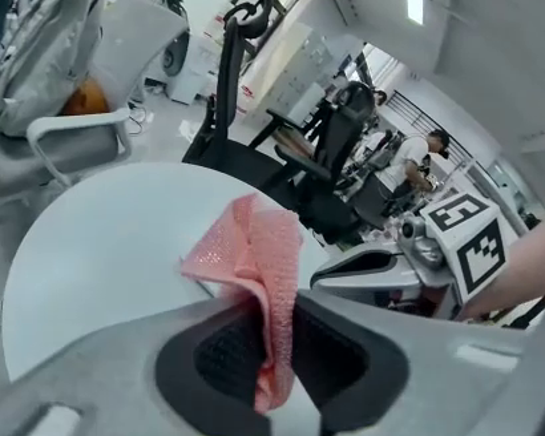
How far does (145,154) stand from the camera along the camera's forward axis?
1318 millimetres

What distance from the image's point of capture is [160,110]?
1797 millimetres

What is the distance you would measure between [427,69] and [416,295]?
4.436 meters

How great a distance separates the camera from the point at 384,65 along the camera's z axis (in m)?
3.194

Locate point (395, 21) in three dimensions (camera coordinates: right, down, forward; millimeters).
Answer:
(2063, -3194, 2063)

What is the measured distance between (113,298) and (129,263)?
41 mm

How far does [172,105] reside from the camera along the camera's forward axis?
2032mm

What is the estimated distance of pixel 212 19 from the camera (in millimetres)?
1750

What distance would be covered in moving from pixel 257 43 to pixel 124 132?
341.0 centimetres

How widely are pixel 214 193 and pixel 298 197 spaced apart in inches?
33.82

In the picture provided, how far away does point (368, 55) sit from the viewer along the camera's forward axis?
3237 mm

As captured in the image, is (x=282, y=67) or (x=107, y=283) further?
(x=282, y=67)

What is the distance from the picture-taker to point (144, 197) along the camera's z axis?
0.809 ft

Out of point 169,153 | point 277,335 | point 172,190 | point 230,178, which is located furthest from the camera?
point 169,153

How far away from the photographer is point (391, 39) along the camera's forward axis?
2.523 meters

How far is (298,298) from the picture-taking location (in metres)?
0.096

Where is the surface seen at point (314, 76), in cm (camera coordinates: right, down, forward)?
(78.4, -262.4, 313.7)

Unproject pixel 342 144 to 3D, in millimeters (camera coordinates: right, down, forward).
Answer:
(336, -350, 886)

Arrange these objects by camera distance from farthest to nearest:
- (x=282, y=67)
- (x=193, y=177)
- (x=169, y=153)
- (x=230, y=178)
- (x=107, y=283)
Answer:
(x=282, y=67), (x=169, y=153), (x=230, y=178), (x=193, y=177), (x=107, y=283)

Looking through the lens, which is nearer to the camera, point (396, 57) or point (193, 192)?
point (193, 192)

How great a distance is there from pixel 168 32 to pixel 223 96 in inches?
10.55

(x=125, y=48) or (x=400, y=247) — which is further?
(x=125, y=48)

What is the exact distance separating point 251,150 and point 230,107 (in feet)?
1.780
